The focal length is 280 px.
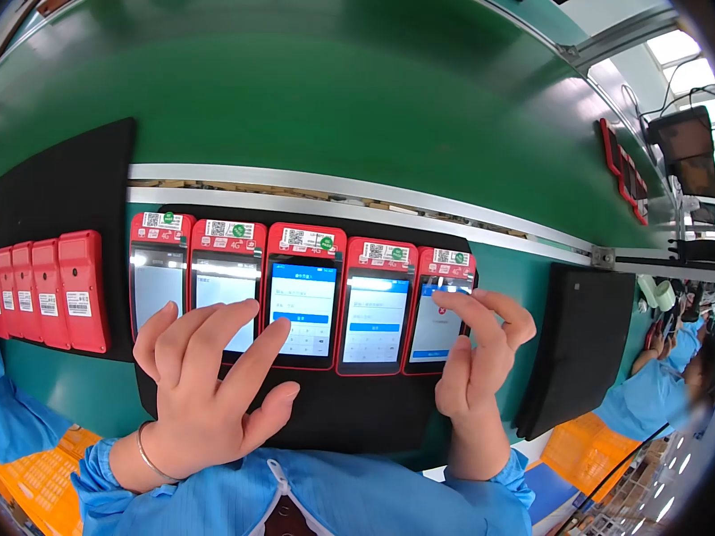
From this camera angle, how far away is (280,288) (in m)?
0.207

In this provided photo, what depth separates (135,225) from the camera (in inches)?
6.76

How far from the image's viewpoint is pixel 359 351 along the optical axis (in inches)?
8.85

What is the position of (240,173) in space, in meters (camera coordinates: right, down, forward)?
(-0.107, -0.087, 0.225)

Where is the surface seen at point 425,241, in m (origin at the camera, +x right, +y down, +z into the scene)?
(0.062, -0.024, 0.245)

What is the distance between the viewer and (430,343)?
24.0cm

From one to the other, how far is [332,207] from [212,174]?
11.8 centimetres

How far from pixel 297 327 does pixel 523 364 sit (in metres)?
0.313

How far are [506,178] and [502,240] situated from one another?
1.068 ft

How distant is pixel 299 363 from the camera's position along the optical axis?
8.51 inches

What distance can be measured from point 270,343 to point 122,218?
0.647ft

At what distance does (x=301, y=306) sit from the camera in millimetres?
212

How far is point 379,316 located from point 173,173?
232 mm

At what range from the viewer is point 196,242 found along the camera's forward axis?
0.187 metres

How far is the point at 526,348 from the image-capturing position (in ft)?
1.034

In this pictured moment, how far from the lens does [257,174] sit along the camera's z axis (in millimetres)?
229

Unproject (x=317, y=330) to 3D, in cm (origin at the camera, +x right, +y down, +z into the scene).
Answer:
(-3.2, 5.1, 21.6)
